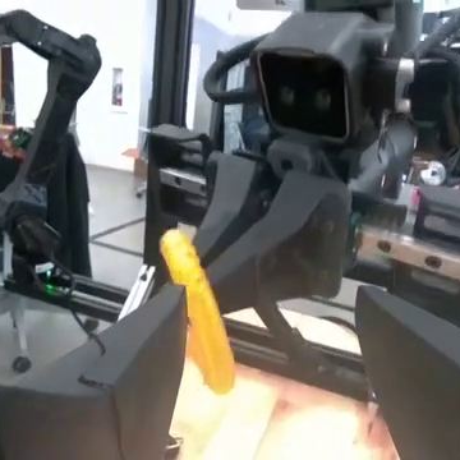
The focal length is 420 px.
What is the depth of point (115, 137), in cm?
518.6
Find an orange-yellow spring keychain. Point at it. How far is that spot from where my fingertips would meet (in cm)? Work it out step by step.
Where the fingertips would meet: pixel (276, 303), depth: about 10.9 cm
Orange-yellow spring keychain: pixel (210, 352), depth: about 12.7 cm
Ahead = object depth - fingertip depth = 12.7 - 10.9 = 1.8 cm
Right of the fingertips: about -1.8 cm
Down from the fingertips: about 1.8 cm
Straight-line distance = sqrt(ahead^2 + right^2 + down^2) = sqrt(1.8^2 + (-1.8)^2 + 1.8^2) = 3.1 cm
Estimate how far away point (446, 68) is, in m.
0.25
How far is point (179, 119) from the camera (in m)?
0.50
